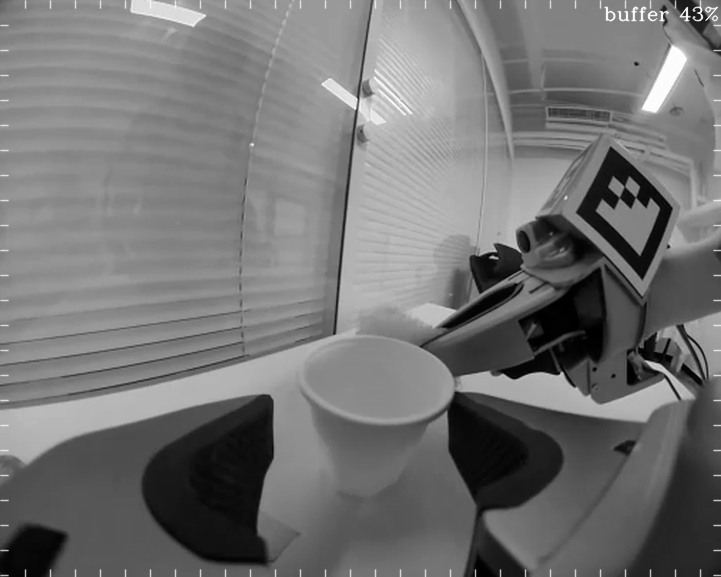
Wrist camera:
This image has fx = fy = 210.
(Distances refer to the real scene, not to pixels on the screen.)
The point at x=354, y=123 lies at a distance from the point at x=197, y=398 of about 434 mm.
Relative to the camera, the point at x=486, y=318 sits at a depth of 118 mm.
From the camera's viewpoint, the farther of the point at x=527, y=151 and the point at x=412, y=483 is the point at x=527, y=151.
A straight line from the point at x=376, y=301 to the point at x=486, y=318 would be 366 mm long.
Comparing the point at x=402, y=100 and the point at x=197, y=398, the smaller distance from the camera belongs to the point at x=197, y=398.
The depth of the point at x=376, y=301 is 482 mm.
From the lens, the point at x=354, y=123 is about 316 mm away.
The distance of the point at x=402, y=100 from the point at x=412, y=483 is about 619 mm.
